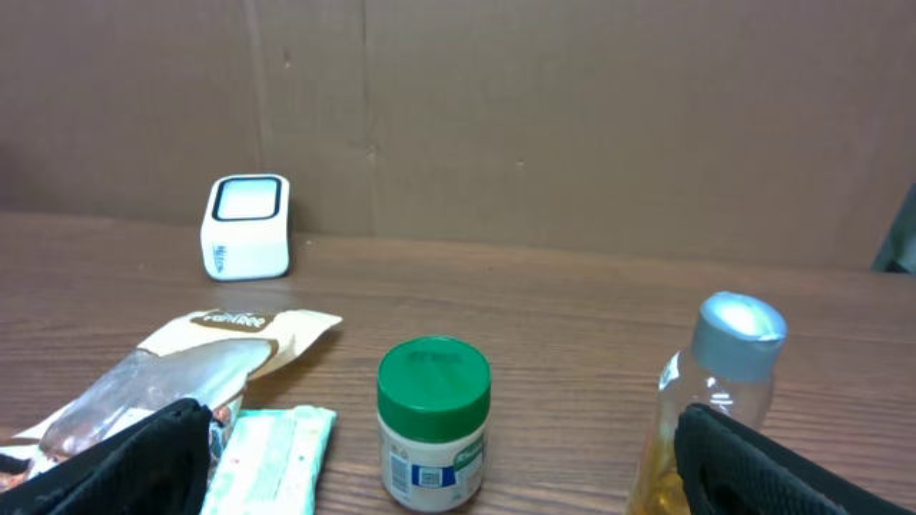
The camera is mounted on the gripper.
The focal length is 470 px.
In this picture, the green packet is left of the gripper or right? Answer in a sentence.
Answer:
Pretty sure it's left.
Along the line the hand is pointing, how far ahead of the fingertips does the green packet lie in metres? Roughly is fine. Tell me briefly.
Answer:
0.12 m or so.
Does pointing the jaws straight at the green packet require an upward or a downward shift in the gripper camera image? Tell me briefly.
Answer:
Needs to go down.
